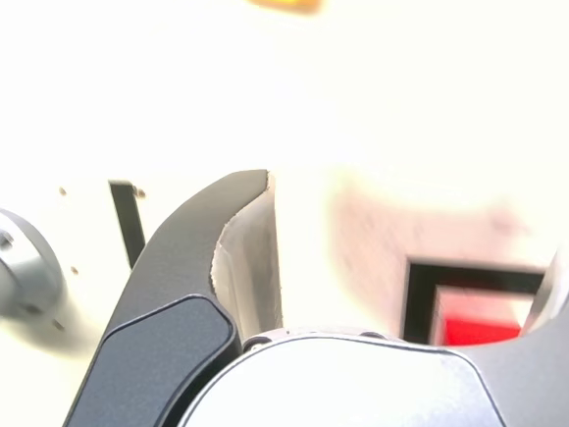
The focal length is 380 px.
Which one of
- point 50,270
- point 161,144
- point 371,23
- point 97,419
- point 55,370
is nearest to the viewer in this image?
point 97,419

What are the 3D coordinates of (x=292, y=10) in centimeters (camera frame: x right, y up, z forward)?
(0.4, 9.7, 18.1)

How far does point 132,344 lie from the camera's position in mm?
66

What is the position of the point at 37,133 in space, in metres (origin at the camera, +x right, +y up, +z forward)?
(-0.164, 0.054, 0.247)

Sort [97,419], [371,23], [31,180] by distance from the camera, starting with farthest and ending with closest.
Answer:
[31,180], [371,23], [97,419]

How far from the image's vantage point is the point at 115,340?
67 millimetres

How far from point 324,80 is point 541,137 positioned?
0.104m

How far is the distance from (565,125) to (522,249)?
6.5cm

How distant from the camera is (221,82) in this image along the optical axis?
0.669ft

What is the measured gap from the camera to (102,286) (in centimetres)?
29.0

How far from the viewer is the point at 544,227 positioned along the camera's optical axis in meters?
0.194

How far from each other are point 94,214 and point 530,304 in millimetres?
276

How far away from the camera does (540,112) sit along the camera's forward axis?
174 millimetres

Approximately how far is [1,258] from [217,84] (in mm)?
210

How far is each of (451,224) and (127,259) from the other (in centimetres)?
21.5

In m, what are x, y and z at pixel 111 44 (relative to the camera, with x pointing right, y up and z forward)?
(-0.098, 0.095, 0.211)

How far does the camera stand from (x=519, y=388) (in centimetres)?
5.3

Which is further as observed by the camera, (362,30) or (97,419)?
(362,30)

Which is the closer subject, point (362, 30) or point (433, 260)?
point (362, 30)

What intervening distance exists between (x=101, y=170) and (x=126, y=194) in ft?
0.073

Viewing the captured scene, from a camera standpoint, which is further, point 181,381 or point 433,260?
point 433,260

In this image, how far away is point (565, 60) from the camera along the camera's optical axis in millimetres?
164

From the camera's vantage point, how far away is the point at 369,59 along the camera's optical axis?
18.2cm
